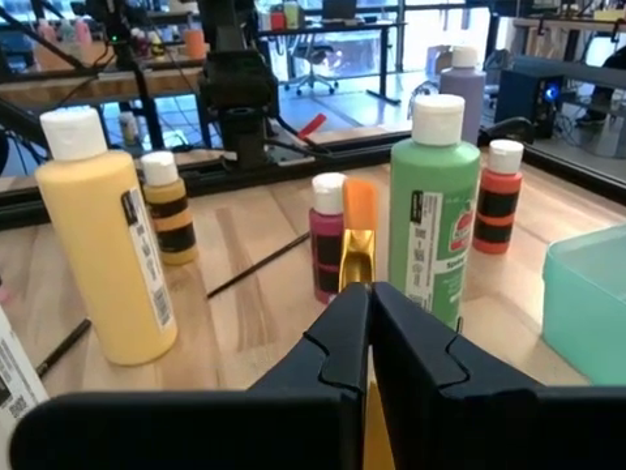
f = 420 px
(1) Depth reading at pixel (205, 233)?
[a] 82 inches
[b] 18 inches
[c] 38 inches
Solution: [b] 18 inches
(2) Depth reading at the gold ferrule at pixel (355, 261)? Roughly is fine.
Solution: 5 inches
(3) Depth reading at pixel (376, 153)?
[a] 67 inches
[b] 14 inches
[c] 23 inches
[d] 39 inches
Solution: [c] 23 inches
